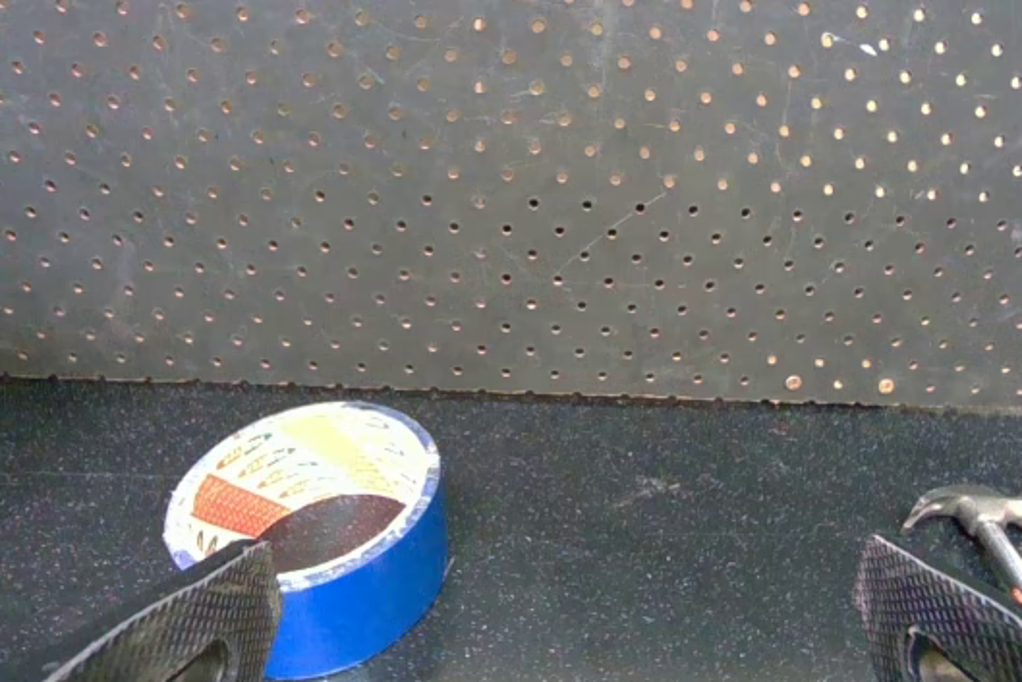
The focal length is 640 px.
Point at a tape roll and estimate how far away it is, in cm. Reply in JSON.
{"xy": [321, 483], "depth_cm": 27.1}
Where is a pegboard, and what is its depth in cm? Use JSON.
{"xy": [698, 199], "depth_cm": 30.1}
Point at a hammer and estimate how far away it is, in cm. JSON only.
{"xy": [978, 505], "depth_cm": 27.2}
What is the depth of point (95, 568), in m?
0.247
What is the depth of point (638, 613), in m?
0.241
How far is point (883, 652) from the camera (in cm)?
9.1
